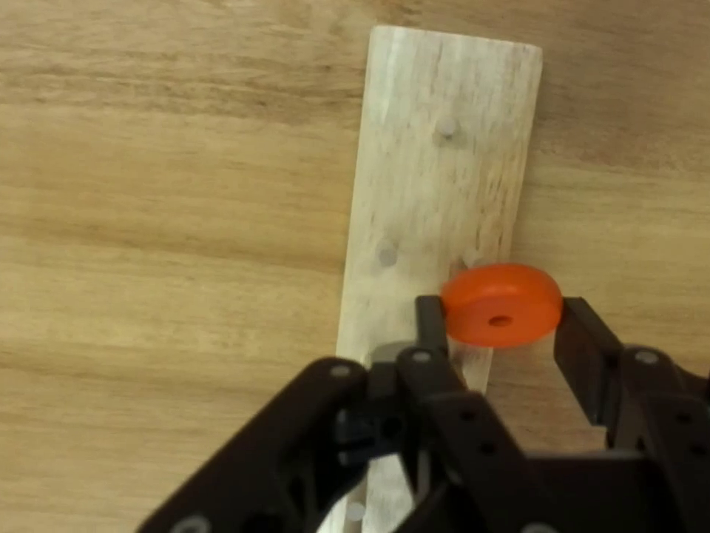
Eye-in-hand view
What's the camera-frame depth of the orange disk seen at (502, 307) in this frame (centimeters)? 15.0
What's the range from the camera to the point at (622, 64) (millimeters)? 173
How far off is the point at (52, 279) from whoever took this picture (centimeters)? 19.6
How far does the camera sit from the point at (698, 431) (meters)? 0.088
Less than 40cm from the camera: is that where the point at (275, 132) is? yes
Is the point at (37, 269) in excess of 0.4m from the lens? no
